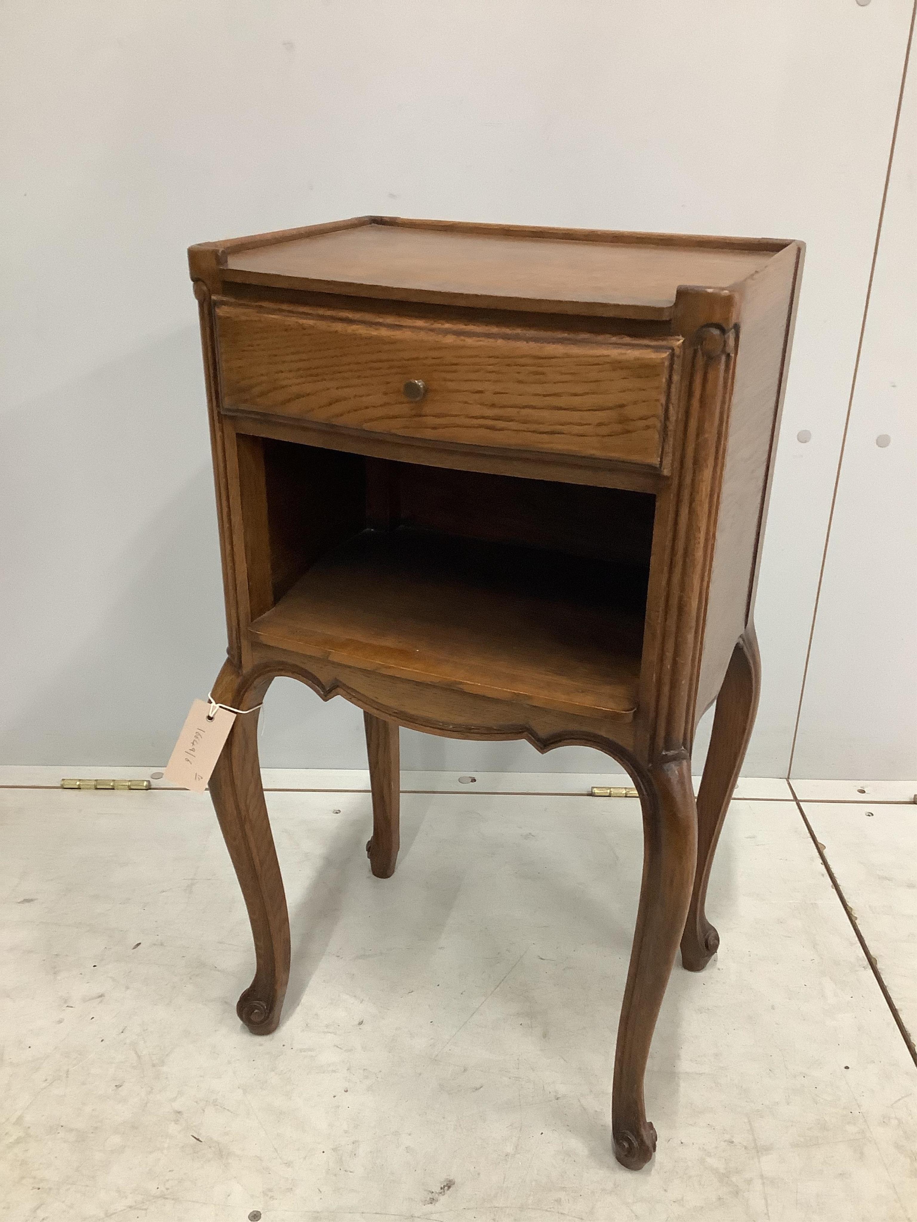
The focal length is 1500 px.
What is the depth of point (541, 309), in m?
0.96
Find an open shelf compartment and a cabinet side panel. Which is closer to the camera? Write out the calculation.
Open shelf compartment: at (462, 578), depth ~ 121.2 cm
Cabinet side panel: at (748, 460), depth ~ 106.5 cm
Comparison: 106.5 < 121.2
Answer: cabinet side panel
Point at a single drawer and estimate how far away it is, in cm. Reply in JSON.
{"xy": [455, 383], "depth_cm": 99.1}
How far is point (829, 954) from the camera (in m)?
1.38
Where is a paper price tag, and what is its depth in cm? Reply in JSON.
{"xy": [198, 745], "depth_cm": 116.0}
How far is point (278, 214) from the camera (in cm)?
140.6
